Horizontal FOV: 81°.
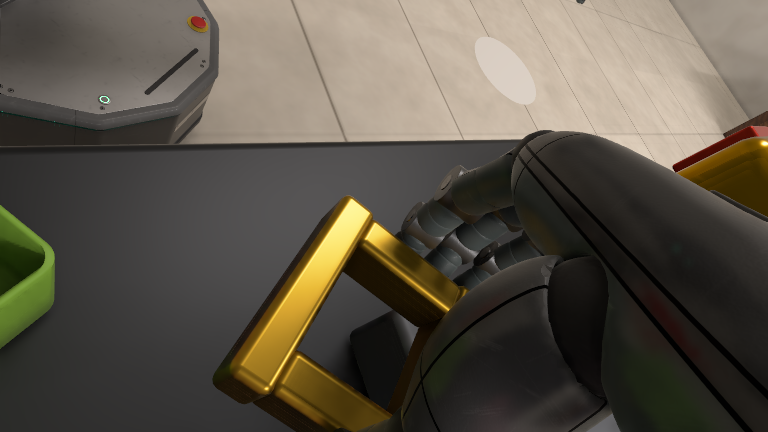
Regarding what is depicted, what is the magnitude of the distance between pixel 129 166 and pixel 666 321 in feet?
1.280

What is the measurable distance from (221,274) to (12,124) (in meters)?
0.719

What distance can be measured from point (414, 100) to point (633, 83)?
245.3 cm

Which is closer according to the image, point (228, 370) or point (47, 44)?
point (228, 370)

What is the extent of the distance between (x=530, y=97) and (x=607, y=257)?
2.527 metres

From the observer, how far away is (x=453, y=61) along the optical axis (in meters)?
2.142

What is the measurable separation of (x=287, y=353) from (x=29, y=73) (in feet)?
3.055

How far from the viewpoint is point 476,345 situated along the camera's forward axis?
0.089 m

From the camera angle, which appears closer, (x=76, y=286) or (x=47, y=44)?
(x=76, y=286)

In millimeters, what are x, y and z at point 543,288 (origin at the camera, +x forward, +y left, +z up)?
(85, -30, -14)

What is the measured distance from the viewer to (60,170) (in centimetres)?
33.5

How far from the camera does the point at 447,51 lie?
2.152 metres

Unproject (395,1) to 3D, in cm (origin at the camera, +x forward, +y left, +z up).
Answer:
(209.3, -5.3, 98.9)

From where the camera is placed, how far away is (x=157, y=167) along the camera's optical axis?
37.6 cm

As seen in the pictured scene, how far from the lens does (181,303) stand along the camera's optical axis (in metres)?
0.341

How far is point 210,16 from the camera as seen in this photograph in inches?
43.24

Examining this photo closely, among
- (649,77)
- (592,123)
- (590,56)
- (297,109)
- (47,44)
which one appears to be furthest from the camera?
(649,77)

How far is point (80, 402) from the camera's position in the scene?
283 mm

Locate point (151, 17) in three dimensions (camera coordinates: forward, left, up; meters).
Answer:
(1.003, 0.513, 0.438)

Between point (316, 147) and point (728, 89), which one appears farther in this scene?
point (728, 89)

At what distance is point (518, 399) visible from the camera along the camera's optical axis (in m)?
0.084

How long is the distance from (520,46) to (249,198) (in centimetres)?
258.3

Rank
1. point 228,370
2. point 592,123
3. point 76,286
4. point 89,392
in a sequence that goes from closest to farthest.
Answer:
1. point 228,370
2. point 89,392
3. point 76,286
4. point 592,123
